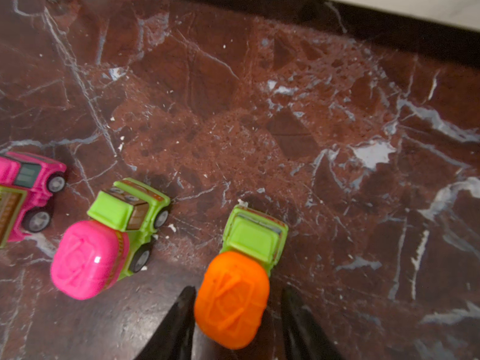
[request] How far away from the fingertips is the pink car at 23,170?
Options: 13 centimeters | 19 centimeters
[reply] 13 centimeters
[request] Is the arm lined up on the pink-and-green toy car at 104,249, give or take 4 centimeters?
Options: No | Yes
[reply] No
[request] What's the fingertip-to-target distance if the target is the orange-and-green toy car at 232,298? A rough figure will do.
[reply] 2 centimeters
